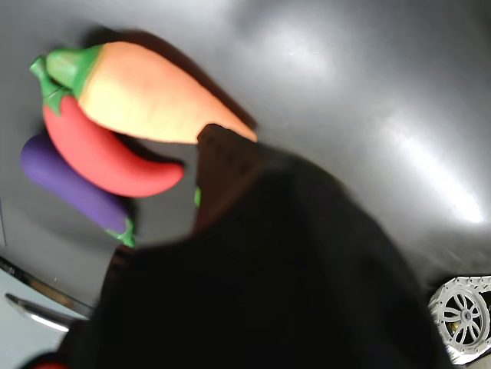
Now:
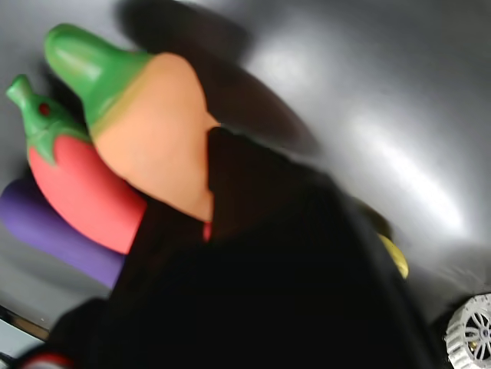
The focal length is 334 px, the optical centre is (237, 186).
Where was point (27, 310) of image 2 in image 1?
[42, 269]
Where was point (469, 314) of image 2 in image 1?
[451, 294]
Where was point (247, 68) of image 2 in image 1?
[186, 50]
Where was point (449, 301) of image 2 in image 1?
[429, 279]
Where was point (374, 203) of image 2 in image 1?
[311, 158]
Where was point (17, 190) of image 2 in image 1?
[35, 142]
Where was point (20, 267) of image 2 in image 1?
[37, 222]
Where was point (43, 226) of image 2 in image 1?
[52, 170]
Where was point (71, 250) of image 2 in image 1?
[72, 190]
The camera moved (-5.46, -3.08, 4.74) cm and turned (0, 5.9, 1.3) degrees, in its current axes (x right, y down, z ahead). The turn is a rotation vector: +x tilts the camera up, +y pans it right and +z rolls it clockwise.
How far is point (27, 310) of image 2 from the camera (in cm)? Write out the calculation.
Same point in image 1: (42, 269)
Lens distortion: too large to triangulate
Depth ~ 33.5 cm
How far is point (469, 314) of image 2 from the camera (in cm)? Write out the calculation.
Same point in image 1: (451, 294)
Lens distortion: too large to triangulate
Depth ~ 29.0 cm
